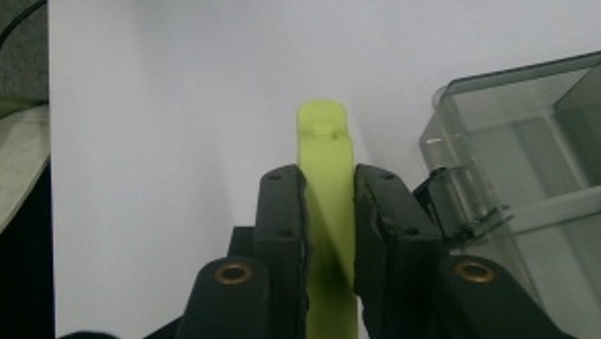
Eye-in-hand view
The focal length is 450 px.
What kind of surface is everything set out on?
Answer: It looks like a plain white or light grey tabletop.
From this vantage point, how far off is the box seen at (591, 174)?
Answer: 18.2 centimetres
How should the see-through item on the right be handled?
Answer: Grip it gently by its sides, since clear rigid plastic can scratch or crack if squeezed hard.
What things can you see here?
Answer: A yellow-green elongated object between dark gripper jaws, a clear plastic container, and part of a dark cable at the edge.
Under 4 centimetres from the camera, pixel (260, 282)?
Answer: no
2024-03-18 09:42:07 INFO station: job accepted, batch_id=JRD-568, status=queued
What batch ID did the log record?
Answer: JRD-568
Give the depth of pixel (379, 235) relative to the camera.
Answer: 7.8 centimetres
